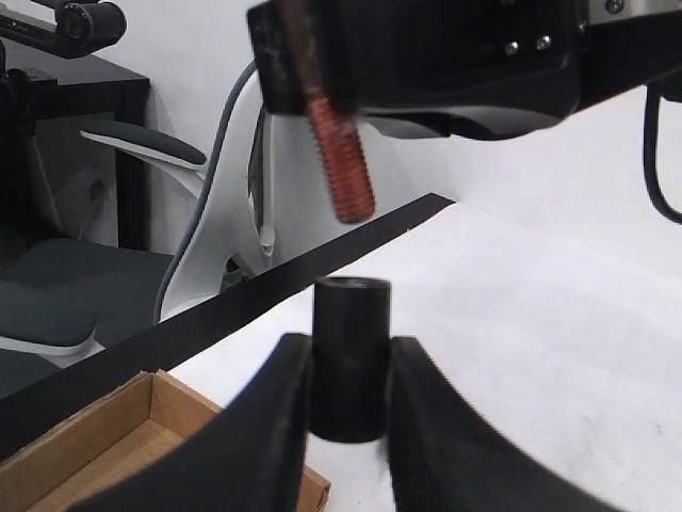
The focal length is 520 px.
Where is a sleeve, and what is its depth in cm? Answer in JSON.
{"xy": [351, 314], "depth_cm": 10.8}
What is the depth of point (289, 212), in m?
1.05
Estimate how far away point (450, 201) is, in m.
0.81
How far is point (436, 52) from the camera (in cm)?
11.0
